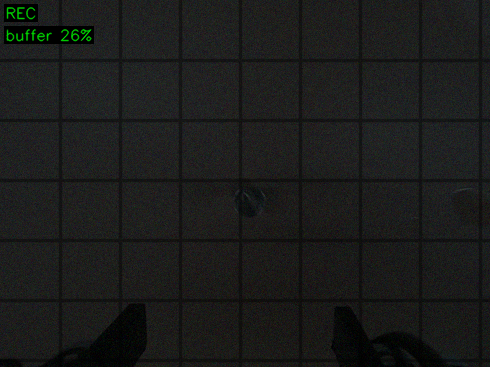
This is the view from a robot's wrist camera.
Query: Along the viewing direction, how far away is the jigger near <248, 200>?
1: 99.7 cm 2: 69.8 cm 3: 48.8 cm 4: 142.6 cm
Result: 3
